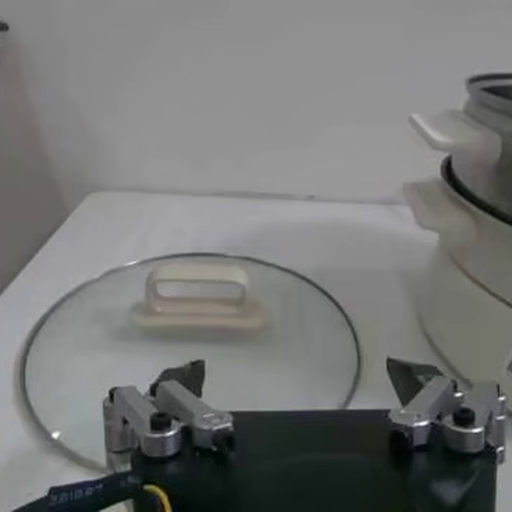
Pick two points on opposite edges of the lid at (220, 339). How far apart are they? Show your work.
True size ≈ 28.3 cm
Opposite edges: (21, 391), (341, 308)
Size in the image = √((341 − 21)² + (391 − 308)²) = 331 px
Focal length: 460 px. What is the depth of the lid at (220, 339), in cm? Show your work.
Depth = focal length × true size / size in the image = 460 × 28.3 / 331 = 39.3 cm
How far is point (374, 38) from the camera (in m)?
0.596
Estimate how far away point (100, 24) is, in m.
0.587
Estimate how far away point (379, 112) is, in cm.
64.2
